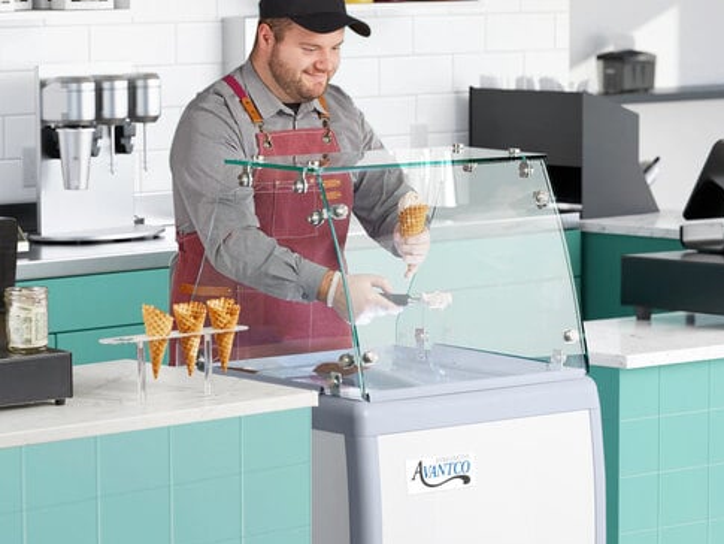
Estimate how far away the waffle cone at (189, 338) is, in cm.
546.3
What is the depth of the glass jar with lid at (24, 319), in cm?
516.2
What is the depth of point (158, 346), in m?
5.355
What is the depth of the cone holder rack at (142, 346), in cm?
532.7
